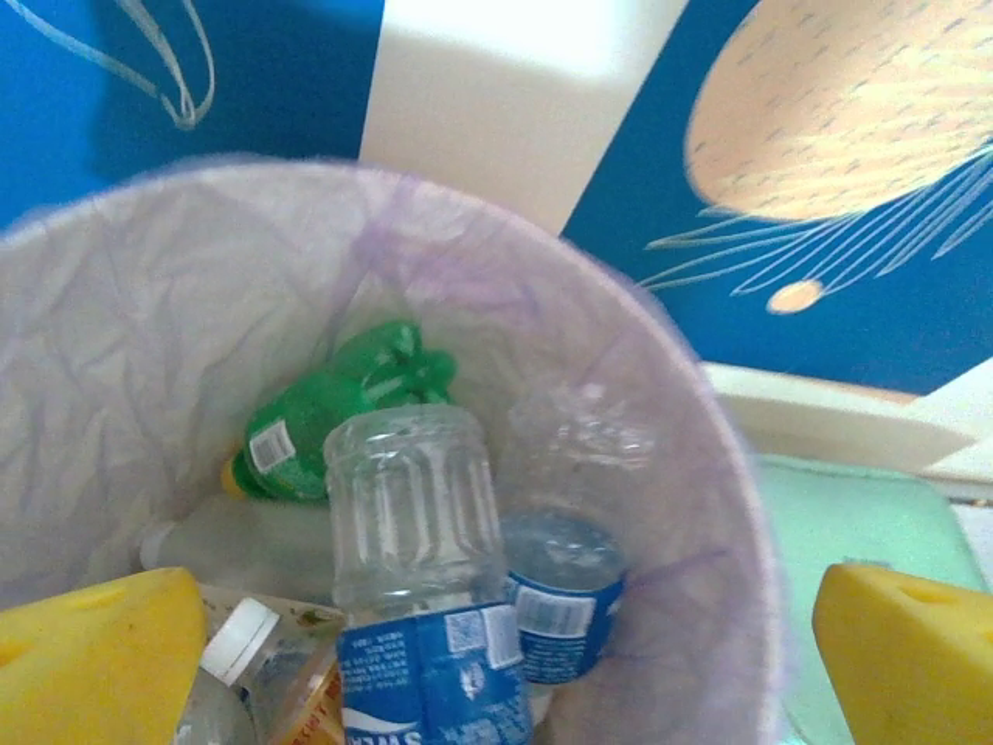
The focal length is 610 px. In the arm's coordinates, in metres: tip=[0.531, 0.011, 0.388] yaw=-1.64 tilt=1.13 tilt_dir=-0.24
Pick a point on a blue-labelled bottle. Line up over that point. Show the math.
Blue-labelled bottle: pixel (429, 647)
Where the gripper would land: (380, 714)
Offset right in the picture ~ 0.011 m
Offset up in the picture ~ 0.018 m
Picture right, in the arm's axes = (cos(yaw), sin(yaw)) = (cos(-1.64), sin(-1.64)) = (-0.069, -0.998)
Picture up, in the arm's axes = (-sin(yaw), cos(yaw)) = (0.998, -0.069)
Move = offset right * picture right + offset up * picture up = 0.011 * (-0.069, -0.998) + 0.018 * (0.998, -0.069) = (0.017, -0.012) m
Target = tip + move = (0.531, 0.011) + (0.017, -0.012) = (0.548, -0.001) m
Length of the move = sqrt(0.017**2 + (-0.012)**2) = 0.021 m
Lined up already (within 0.02 m)? 0.021 >= 0.02, so no
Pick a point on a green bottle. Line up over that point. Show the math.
Green bottle: pixel (380, 368)
Where the gripper would land: (380, 714)
Offset right in the picture ~ -0.013 m
Offset up in the picture ~ 0.142 m
Picture right, in the arm's axes = (cos(yaw), sin(yaw)) = (cos(-1.64), sin(-1.64)) = (-0.069, -0.998)
Picture up, in the arm's axes = (-sin(yaw), cos(yaw)) = (0.998, -0.069)
Move = offset right * picture right + offset up * picture up = -0.013 * (-0.069, -0.998) + 0.142 * (0.998, -0.069) = (0.143, 0.003) m
Target = tip + move = (0.531, 0.011) + (0.143, 0.003) = (0.674, 0.014) m
Length of the move = sqrt(0.143**2 + 0.003**2) = 0.143 m
Lined up already (within 0.02 m)? 0.143 >= 0.02, so no
